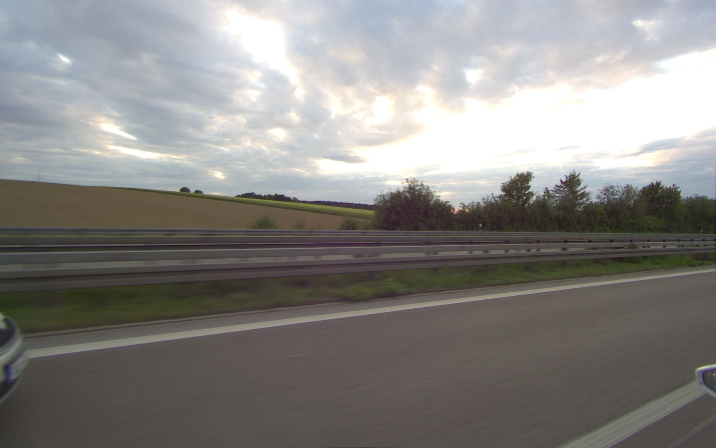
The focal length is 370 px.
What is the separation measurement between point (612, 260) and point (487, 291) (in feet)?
30.1

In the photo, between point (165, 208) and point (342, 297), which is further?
point (165, 208)

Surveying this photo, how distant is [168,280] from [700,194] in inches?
3684

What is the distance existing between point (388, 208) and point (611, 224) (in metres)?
40.9

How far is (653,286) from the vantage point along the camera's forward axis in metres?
9.42

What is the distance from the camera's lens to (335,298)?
6.91 metres

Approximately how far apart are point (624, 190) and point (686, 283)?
2099 inches

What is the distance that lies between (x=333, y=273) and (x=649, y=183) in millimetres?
77507

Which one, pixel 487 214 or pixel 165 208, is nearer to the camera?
pixel 487 214

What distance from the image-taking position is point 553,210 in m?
45.5

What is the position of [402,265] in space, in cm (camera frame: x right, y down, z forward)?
(100, 88, 879)

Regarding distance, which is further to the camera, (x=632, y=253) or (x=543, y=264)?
(x=632, y=253)

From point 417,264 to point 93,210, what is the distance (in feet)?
213

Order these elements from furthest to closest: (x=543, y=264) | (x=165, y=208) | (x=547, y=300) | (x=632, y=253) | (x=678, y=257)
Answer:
(x=165, y=208), (x=678, y=257), (x=632, y=253), (x=543, y=264), (x=547, y=300)

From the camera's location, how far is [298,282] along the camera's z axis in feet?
25.9

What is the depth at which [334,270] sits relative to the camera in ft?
25.8

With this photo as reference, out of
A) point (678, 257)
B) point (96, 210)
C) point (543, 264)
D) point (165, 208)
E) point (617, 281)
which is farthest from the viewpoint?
point (165, 208)

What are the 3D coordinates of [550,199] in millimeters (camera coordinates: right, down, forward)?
(23490, -3171, 45442)

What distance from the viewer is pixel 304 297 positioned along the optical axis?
684 centimetres

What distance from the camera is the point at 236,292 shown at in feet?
22.6

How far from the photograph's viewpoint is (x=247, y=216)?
6905 cm

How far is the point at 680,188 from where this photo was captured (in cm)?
6281

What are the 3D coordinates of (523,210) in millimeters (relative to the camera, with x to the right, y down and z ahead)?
(18825, -1821, 42424)
